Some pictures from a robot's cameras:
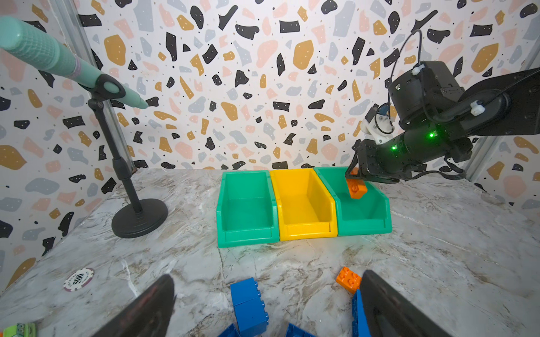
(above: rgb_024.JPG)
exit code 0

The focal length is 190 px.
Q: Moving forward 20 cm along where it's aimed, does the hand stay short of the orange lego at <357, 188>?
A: yes
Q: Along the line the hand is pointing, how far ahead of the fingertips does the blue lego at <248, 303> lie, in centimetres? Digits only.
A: 10.4
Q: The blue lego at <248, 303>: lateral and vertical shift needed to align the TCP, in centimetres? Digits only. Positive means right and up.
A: -2.7, -19.1
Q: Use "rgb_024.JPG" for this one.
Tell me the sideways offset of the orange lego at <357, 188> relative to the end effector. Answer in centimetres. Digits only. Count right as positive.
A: 20.6
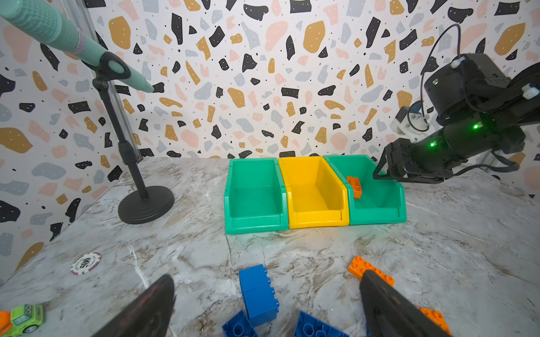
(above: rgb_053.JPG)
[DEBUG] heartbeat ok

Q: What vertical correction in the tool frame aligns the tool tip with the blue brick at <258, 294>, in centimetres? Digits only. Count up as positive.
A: -16.6
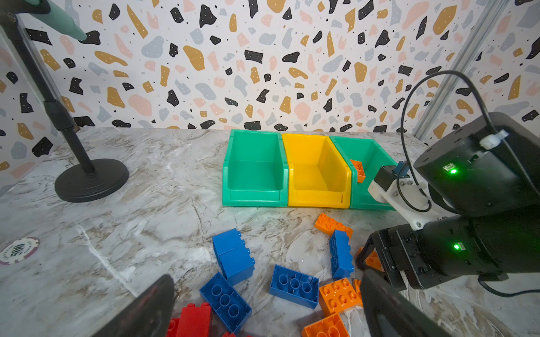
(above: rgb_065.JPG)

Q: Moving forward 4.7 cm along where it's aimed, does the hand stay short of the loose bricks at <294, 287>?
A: yes
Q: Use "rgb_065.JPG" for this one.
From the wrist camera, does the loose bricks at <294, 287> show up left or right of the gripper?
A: right
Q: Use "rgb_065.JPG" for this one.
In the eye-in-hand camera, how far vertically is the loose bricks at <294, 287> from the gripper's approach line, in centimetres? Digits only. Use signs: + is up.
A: -15.8
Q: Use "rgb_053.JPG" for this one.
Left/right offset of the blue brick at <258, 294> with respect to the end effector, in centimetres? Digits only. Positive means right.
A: -1.1
